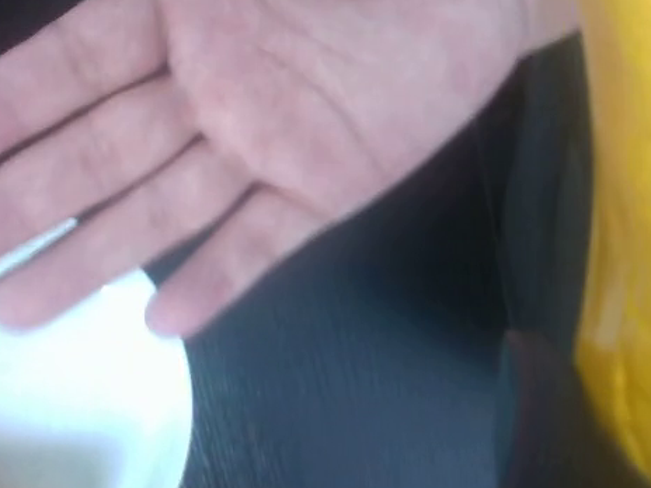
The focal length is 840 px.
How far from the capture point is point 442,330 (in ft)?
1.616

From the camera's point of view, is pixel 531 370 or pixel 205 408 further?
pixel 205 408

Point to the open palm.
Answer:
(317, 65)

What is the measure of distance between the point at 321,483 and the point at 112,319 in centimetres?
15.5

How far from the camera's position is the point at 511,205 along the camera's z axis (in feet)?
1.686

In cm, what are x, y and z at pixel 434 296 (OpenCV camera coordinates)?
(6.3, 3.1, 48.8)

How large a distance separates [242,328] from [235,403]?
0.036 m

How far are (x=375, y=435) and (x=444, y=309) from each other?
83 millimetres

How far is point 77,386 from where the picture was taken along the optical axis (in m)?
0.362

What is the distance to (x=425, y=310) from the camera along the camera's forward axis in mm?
485

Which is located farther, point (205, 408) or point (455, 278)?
point (455, 278)

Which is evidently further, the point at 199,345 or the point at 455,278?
the point at 455,278

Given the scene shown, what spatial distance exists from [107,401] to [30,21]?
0.162m

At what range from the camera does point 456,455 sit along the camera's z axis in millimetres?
505

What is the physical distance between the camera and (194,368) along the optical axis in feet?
1.318

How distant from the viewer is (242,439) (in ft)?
1.381

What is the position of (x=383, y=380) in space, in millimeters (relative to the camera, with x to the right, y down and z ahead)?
(32, 76, 470)

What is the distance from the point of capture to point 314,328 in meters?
0.442

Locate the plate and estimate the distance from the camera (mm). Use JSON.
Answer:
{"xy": [51, 414], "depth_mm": 357}
